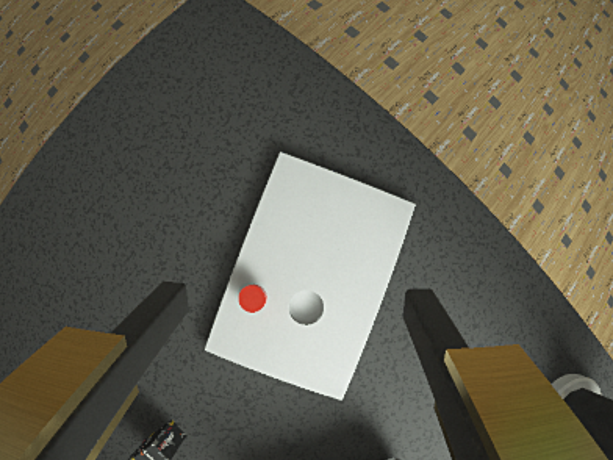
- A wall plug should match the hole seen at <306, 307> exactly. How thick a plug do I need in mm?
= 28
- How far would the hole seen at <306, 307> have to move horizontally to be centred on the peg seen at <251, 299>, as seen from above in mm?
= 42
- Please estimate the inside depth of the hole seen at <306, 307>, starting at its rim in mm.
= 10
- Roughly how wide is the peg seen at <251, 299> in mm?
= 21
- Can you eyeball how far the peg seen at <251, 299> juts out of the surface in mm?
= 14
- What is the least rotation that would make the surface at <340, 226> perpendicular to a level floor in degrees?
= 90
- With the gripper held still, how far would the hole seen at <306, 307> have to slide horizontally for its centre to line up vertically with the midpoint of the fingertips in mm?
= 23
